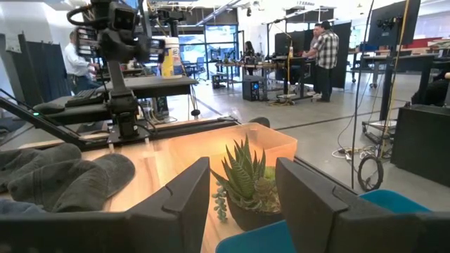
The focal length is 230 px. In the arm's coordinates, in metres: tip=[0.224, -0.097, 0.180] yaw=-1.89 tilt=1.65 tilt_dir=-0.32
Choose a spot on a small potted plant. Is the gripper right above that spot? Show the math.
Small potted plant: pixel (249, 188)
Where the gripper would land: below the image
Offset right in the image ≈ 0.018 m
Offset up in the image ≈ 0.168 m
Image right, in the arm's axes = (cos(yaw), sin(yaw)) = (cos(-1.89), sin(-1.89)) = (-0.314, -0.949)
Image up, in the arm's axes = (-sin(yaw), cos(yaw)) = (0.949, -0.314)
Move = offset right * image right + offset up * image up = 0.018 * (-0.314, -0.949) + 0.168 * (0.949, -0.314) = (0.154, -0.070) m
Goal = tip + move = (0.224, -0.097) + (0.154, -0.070) = (0.378, -0.167) m
Length of the move = sqrt(0.154^2 + (-0.070)^2) = 0.169 m
Lined up (within 0.02 m)? 0.169 >= 0.02, so no
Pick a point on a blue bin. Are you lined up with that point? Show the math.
Blue bin: pixel (268, 239)
Where the gripper would land: below the image
Offset right in the image ≈ 0.033 m
Offset up in the image ≈ 0.110 m
Image right, in the arm's axes = (cos(yaw), sin(yaw)) = (cos(-1.89), sin(-1.89)) = (-0.314, -0.949)
Image up, in the arm's axes = (-sin(yaw), cos(yaw)) = (0.949, -0.314)
Move = offset right * image right + offset up * image up = 0.033 * (-0.314, -0.949) + 0.110 * (0.949, -0.314) = (0.094, -0.066) m
Goal = tip + move = (0.224, -0.097) + (0.094, -0.066) = (0.318, -0.163) m
Length of the move = sqrt(0.094^2 + (-0.066)^2) = 0.115 m
Lined up (within 0.02 m)? 0.115 >= 0.02, so no
